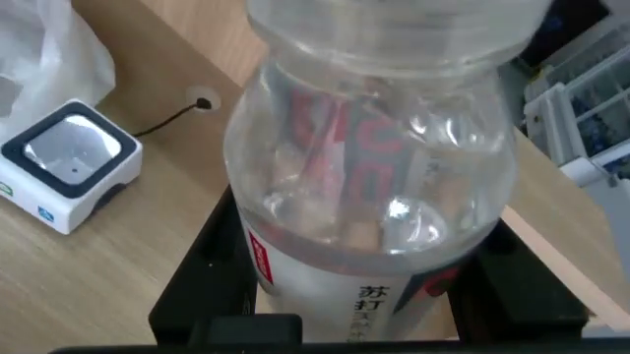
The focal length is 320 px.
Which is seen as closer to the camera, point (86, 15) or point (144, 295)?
point (144, 295)

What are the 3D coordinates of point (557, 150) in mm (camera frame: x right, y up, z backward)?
(2021, 225, -2612)

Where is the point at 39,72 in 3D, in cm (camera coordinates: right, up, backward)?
(-30.9, 12.0, -35.9)

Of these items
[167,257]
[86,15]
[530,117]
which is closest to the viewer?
[167,257]

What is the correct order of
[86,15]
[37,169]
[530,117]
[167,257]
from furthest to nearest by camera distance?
1. [530,117]
2. [86,15]
3. [167,257]
4. [37,169]

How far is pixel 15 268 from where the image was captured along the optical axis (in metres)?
0.314

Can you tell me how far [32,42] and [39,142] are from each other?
0.670 ft

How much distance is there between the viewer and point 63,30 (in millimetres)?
388

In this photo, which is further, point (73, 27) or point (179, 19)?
point (179, 19)

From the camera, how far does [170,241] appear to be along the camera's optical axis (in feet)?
1.305

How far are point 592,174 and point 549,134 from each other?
1.772ft

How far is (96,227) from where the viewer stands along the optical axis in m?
0.365

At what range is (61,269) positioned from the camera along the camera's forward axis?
1.087 ft

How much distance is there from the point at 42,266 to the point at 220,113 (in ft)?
1.020

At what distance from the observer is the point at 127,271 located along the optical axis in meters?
0.360

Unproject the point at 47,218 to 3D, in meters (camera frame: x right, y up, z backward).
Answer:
(-0.269, -0.041, -0.323)

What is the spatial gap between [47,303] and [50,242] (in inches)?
2.45

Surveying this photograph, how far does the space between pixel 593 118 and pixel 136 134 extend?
12.210ft

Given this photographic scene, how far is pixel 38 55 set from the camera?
1.365 ft

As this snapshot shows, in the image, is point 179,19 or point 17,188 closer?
point 17,188

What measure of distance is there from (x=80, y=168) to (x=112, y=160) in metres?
0.029

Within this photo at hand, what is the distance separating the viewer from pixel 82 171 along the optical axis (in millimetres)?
319

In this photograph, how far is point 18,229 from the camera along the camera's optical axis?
328 mm
